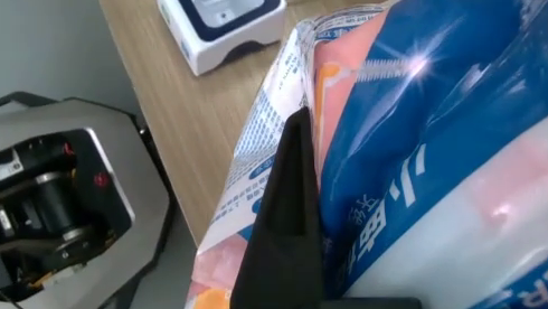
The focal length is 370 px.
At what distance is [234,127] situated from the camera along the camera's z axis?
0.40 m

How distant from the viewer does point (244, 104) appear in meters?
0.40

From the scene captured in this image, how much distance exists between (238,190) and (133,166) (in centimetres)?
81.7

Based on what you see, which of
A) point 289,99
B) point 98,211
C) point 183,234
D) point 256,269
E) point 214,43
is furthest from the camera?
point 183,234

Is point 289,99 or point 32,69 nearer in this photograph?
point 289,99

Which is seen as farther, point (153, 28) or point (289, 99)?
point (153, 28)

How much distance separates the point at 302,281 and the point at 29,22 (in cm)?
136.0

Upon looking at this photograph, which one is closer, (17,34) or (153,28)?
(153,28)

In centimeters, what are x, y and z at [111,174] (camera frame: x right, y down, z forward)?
(-36.1, 4.3, 83.9)

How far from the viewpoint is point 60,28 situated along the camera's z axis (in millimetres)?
1138

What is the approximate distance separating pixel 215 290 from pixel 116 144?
2.739 feet

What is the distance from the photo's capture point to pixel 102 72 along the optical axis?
3.690 ft

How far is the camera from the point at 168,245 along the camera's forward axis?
1.07m

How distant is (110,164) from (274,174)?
0.83m

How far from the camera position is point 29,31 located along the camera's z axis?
112.4 centimetres

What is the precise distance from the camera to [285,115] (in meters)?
0.13

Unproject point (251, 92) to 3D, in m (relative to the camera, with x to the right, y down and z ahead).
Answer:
(-0.025, -0.069, 0.408)

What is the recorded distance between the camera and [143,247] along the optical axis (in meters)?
0.88

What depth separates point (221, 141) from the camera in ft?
1.29

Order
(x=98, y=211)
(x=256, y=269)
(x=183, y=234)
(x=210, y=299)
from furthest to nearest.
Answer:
1. (x=183, y=234)
2. (x=98, y=211)
3. (x=210, y=299)
4. (x=256, y=269)

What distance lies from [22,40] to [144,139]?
1.824 feet

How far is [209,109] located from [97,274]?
0.64 m

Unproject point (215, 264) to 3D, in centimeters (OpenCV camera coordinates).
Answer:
(-1.6, 3.1, 10.4)
